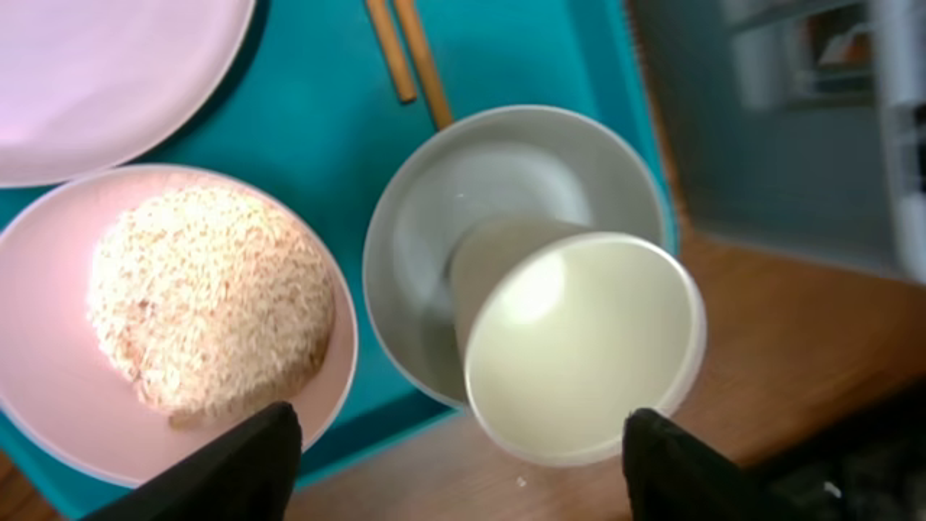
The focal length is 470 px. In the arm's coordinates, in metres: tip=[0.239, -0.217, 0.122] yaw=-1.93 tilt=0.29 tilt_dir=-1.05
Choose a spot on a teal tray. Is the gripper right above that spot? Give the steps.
Teal tray: pixel (304, 128)
Spot straight below the gripper: (414, 279)
Error right in the image: about -0.043 m
Error up in the image: about 0.064 m
Image right, in the arm's axes = (cos(yaw), sin(yaw)) = (cos(-1.93), sin(-1.93)) = (-0.352, -0.936)
Image up, in the arm's axes = (-sin(yaw), cos(yaw)) = (0.936, -0.352)
Move = error right * image right + error up * image up = -0.043 * (-0.352, -0.936) + 0.064 * (0.936, -0.352) = (0.075, 0.018) m
Goal = tip + move = (0.239, -0.217) + (0.075, 0.018) = (0.314, -0.199) m
Length of the move = sqrt(0.075^2 + 0.018^2) = 0.077 m
Lined up (within 0.02 m)? 0.077 >= 0.02, so no
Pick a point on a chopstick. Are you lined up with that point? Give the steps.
Chopstick: pixel (384, 26)
Spot straight below the gripper: (414, 279)
Error right in the image: about -0.010 m
Error up in the image: about 0.103 m
Image right, in the arm's axes = (cos(yaw), sin(yaw)) = (cos(-1.93), sin(-1.93)) = (-0.352, -0.936)
Image up, in the arm's axes = (-sin(yaw), cos(yaw)) = (0.936, -0.352)
Move = error right * image right + error up * image up = -0.010 * (-0.352, -0.936) + 0.103 * (0.936, -0.352) = (0.100, -0.027) m
Goal = tip + move = (0.239, -0.217) + (0.100, -0.027) = (0.339, -0.244) m
Length of the move = sqrt(0.100^2 + (-0.027)^2) = 0.104 m
Lined up (within 0.02 m)? 0.104 >= 0.02, so no
